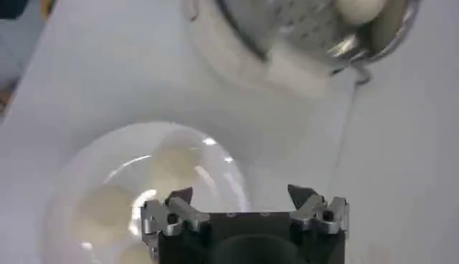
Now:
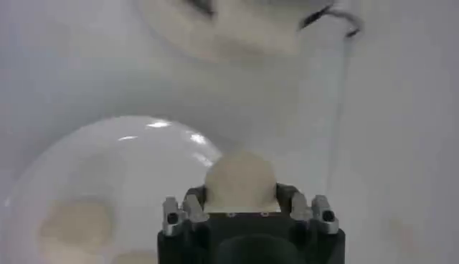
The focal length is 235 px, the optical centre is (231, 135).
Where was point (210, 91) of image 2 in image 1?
[231, 112]
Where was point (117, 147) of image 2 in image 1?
[145, 148]
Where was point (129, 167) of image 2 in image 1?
[151, 167]
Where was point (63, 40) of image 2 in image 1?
[118, 49]
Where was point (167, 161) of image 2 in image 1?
[184, 167]
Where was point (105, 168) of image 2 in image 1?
[131, 164]
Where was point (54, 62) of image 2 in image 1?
[107, 66]
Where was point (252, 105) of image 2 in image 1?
[265, 131]
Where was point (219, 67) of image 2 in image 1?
[242, 93]
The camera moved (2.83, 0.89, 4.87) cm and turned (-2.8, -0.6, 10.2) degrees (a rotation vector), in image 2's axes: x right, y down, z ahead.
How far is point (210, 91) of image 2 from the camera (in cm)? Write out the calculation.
In image 1: (231, 112)
Lens distortion: small
Corrected for the turn = (231, 112) rotated by (2.8, 0.6, -10.2) degrees = (228, 101)
Parallax in x = 228 − 210 = 18 px
Pixels from centre = 228 − 231 = -3 px
Depth = (focal length × move right − pixels from centre × move ahead) / parallax = (235 × 2.83 − (-3) × 4.87) / 18 = (665.05 − (-14.61)) / 18 = 679.66 / 18 = 37.8 cm
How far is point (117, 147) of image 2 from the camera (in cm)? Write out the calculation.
In image 1: (145, 148)
Lens distortion: small
Corrected for the turn = (145, 148) rotated by (2.8, 0.6, -10.2) degrees = (151, 151)
Parallax in x = 151 − 117 = 34 px
Pixels from centre = 151 − 231 = -80 px
Depth = (focal length × move right − pixels from centre × move ahead) / parallax = (235 × 2.83 − (-80) × 4.87) / 34 = (665.05 − (-389.6)) / 34 = 1054.65 / 34 = 31.0 cm
